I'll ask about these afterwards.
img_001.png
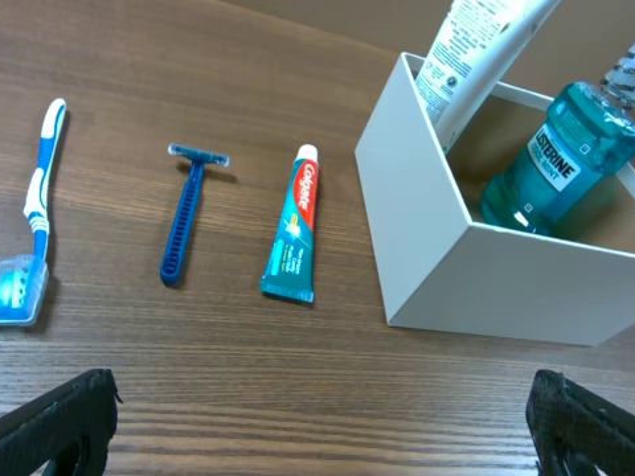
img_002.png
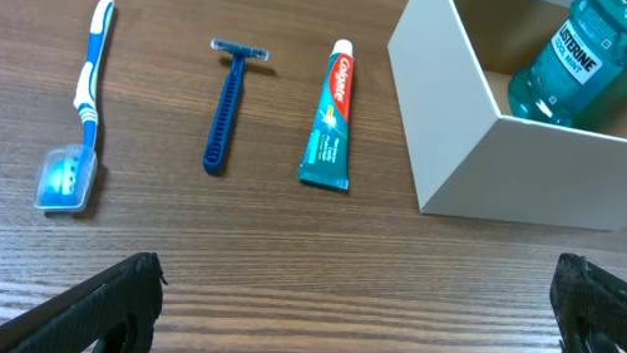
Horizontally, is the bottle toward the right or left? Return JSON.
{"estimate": "right"}

